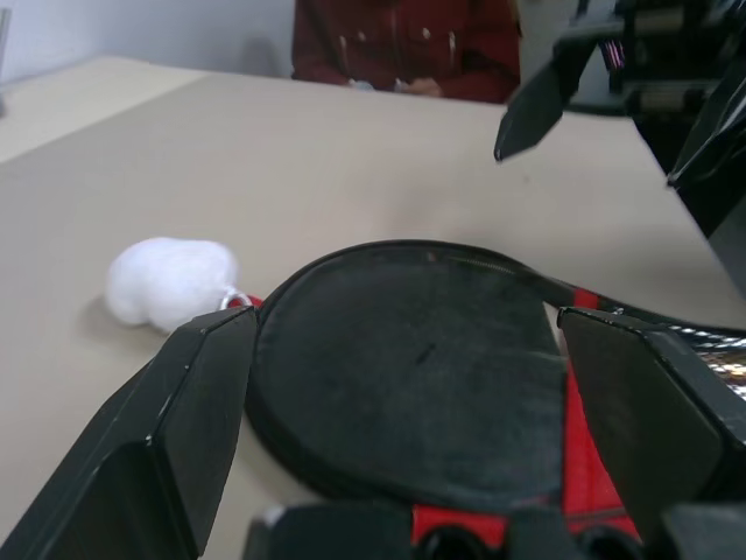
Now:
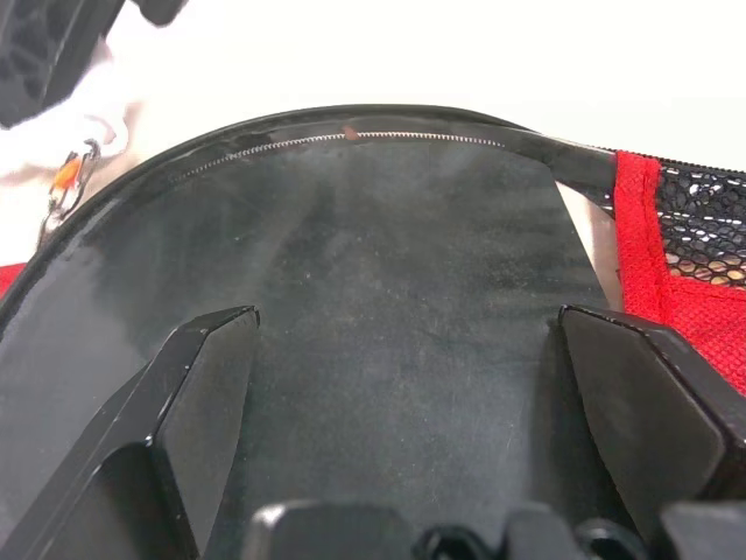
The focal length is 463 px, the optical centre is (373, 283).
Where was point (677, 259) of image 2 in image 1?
hidden
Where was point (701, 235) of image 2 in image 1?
hidden
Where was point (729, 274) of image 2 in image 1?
hidden
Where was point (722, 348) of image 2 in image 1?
hidden
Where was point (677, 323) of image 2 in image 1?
hidden
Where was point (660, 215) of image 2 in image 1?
hidden
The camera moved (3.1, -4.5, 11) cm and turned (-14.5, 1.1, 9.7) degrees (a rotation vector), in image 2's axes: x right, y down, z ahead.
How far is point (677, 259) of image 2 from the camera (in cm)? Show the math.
Same point in image 1: hidden, so can't triangulate
Depth by eye ≈ 11.4 cm
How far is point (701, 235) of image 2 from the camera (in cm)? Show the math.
Same point in image 1: hidden, so can't triangulate
Depth by eye ≈ 11.6 cm
